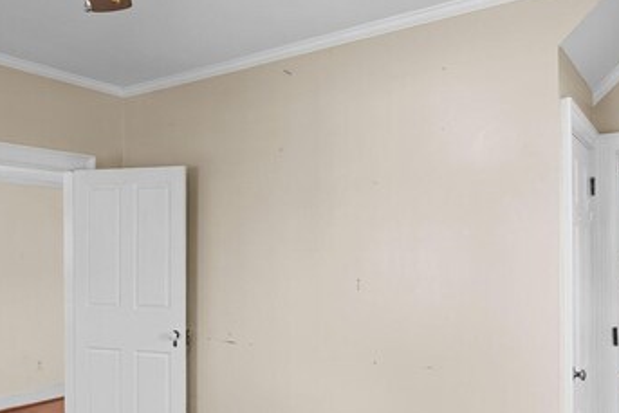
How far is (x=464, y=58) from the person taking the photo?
2.54 m

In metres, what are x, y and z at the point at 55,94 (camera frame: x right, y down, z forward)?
(-1.59, -0.69, 3.74)

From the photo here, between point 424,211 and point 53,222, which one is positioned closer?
point 424,211

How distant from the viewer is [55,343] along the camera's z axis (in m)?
5.57

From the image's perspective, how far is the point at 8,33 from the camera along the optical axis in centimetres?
311

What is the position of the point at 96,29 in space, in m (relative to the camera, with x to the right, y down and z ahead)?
(-1.07, -0.88, 3.02)

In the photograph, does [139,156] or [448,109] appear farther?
[139,156]

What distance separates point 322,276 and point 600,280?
4.82 ft

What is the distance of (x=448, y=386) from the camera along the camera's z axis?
245 centimetres

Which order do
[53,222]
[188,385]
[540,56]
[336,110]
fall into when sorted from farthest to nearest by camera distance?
[53,222], [188,385], [336,110], [540,56]

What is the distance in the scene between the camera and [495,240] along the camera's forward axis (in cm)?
237

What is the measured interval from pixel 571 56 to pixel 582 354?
4.41ft

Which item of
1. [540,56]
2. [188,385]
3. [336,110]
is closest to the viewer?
[540,56]

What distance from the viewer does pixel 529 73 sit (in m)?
2.34

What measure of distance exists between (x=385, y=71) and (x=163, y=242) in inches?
67.9

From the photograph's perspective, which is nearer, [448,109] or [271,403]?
[448,109]

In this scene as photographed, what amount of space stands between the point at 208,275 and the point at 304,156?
101 cm

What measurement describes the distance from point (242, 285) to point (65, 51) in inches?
64.9

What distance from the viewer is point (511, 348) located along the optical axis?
2288mm

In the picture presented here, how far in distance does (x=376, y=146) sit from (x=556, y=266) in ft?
3.44

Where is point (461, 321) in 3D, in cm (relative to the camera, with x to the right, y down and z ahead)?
(69, 53, 244)

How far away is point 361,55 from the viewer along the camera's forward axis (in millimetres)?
2894

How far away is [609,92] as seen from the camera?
2.84 m
